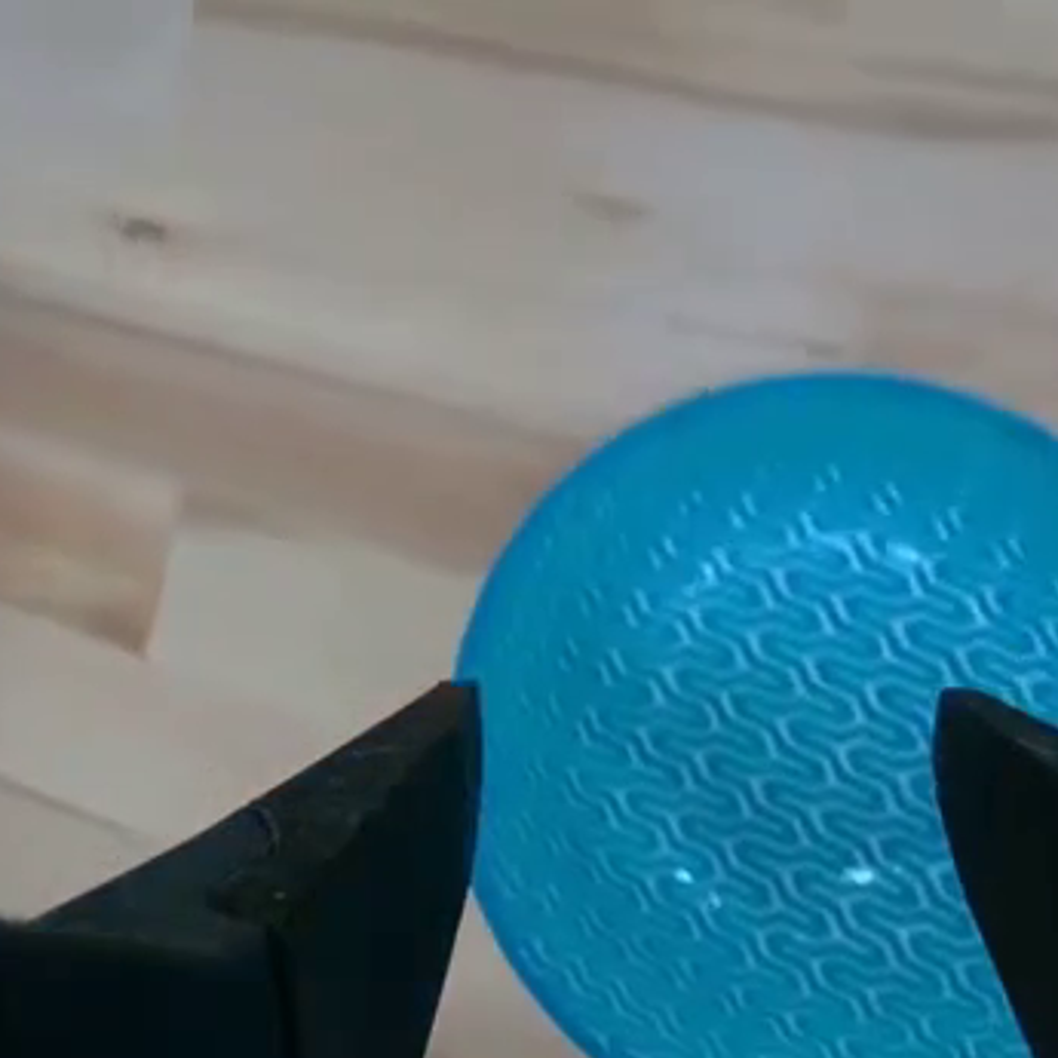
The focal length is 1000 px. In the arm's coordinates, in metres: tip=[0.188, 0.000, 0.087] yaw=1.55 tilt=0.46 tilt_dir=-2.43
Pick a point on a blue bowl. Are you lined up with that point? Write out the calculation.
Blue bowl: pixel (838, 547)
Where the gripper would land: (770, 674)
Error right in the image ≈ 0.010 m
Error up in the image ≈ 0.019 m
Image right, in the arm's axes = (cos(yaw), sin(yaw)) = (cos(1.55), sin(1.55)) = (0.021, 1.000)
Image up, in the arm's axes = (-sin(yaw), cos(yaw)) = (-1.000, 0.021)
Move = error right · image right + error up · image up = 0.010 · (0.021, 1.000) + 0.019 · (-1.000, 0.021) = (-0.019, 0.010) m
New position = tip + move = (0.188, 0.000) + (-0.019, 0.010) = (0.169, 0.010) m
Distance to move = √((-0.019)² + 0.010²) = 0.021 m
Lined up (within 0.02 m)? 0.021 ≥ 0.02, so no
